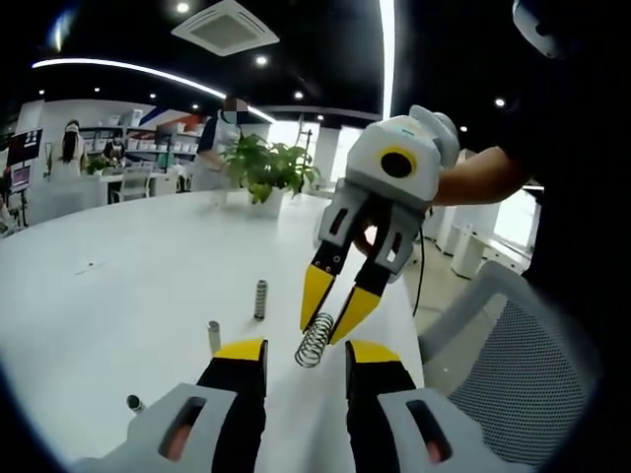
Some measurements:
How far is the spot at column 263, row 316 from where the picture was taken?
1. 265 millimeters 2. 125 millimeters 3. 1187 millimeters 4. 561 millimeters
1

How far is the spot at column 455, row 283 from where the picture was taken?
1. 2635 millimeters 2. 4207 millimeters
1

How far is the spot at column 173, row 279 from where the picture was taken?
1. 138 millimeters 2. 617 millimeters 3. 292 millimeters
3

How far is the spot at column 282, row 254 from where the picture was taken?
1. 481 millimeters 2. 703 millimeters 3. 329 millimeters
1

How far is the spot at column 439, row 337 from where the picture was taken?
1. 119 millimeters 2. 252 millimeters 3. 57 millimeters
2

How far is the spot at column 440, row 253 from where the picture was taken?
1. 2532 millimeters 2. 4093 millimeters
2

